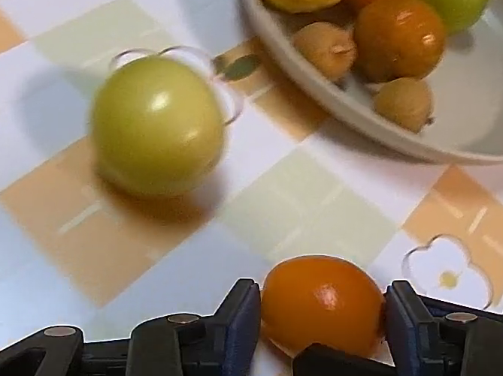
Which vertical direction in the frame gets the beige plate at pixel (498, 85) over to the orange at pixel (314, 299)?
Answer:
Down
If the orange at pixel (314, 299) stays put, does the beige plate at pixel (498, 85) need a nudge closer to the camera or farther from the camera to meet it?
Answer:
Closer
Going by the photo, to move the beige plate at pixel (498, 85) to where the orange at pixel (314, 299) is, would you go right or left?
Answer:
Left
Is the beige plate at pixel (498, 85) supposed to come closer to the camera or go farther from the camera to get to the green fruit at pixel (155, 116)?
Answer:
Closer
